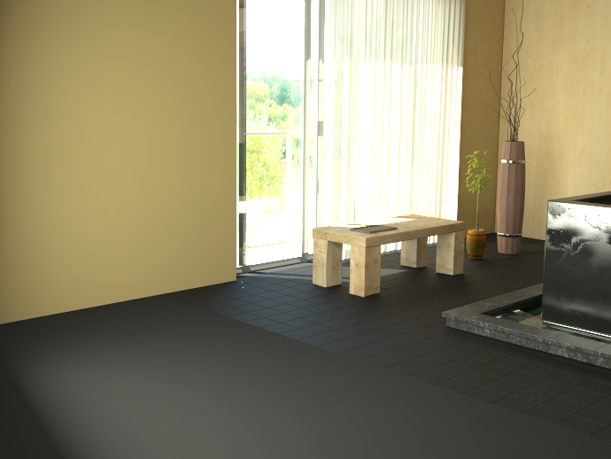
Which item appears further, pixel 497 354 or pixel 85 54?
pixel 85 54

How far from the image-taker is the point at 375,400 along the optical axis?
11.2 feet

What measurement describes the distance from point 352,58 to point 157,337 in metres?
2.91

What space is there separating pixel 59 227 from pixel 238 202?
1470 millimetres

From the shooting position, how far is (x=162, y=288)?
525cm

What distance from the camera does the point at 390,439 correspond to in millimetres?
3033

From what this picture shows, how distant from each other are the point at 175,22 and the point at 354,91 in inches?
66.5

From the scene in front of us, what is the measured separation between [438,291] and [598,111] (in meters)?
2.74

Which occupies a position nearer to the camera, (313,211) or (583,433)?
(583,433)

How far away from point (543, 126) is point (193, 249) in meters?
3.77

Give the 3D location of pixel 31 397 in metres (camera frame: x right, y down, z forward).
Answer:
(-1.17, 0.72, 3.46)

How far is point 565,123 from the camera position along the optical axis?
7180mm

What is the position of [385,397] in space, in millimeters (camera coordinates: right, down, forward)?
(353, 737, 3458)

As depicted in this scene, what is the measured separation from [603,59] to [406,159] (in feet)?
6.57

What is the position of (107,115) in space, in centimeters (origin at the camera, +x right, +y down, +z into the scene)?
(-120, -69, 483)

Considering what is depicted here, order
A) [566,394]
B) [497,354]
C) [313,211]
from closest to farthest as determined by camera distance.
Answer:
[566,394]
[497,354]
[313,211]

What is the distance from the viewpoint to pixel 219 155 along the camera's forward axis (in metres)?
5.43

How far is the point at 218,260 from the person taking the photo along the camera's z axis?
5.54 metres

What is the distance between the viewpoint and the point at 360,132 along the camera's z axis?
6.30 meters

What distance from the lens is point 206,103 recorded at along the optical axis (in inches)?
209

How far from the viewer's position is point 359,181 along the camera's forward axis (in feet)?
20.9

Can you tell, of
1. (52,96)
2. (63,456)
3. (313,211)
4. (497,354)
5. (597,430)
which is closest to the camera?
(63,456)

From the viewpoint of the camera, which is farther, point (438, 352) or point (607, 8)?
point (607, 8)
